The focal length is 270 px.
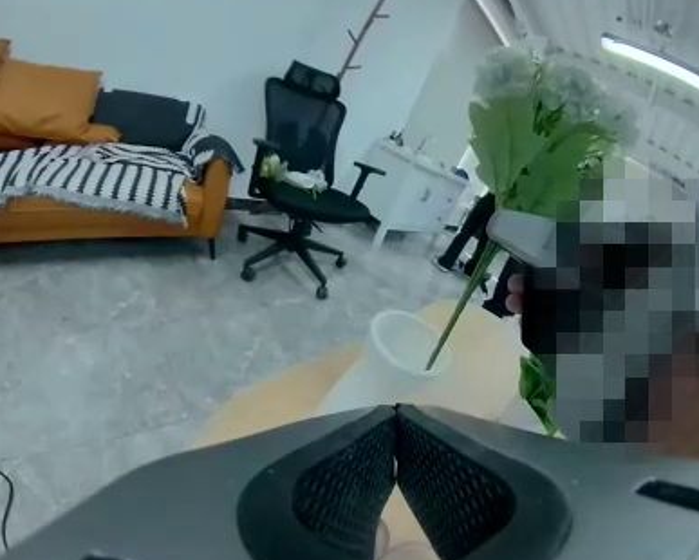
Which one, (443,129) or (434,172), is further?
(443,129)

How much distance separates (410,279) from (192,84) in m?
1.862

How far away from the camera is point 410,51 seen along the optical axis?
176.3cm

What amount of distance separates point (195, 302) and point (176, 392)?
418mm

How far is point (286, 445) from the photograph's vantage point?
0.081 m

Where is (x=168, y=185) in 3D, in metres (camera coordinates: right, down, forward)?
(-0.744, -0.373, 1.005)

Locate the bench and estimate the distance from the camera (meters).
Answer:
(271, 409), 0.380 meters

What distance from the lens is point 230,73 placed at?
130.0cm

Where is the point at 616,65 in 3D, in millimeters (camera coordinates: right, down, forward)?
(2904, -2438, 1669)

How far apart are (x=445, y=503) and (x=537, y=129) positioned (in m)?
0.216

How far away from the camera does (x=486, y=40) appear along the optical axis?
210.6 centimetres

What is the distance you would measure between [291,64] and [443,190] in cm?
165.0

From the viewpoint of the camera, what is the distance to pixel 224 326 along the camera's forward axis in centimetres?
105.2

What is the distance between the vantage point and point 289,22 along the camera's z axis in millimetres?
1255

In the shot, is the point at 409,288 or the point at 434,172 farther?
the point at 434,172

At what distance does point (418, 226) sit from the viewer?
248.4 centimetres

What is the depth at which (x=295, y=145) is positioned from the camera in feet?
4.767

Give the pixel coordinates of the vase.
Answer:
[409, 338]

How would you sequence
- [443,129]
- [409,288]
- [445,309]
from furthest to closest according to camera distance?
[443,129]
[409,288]
[445,309]
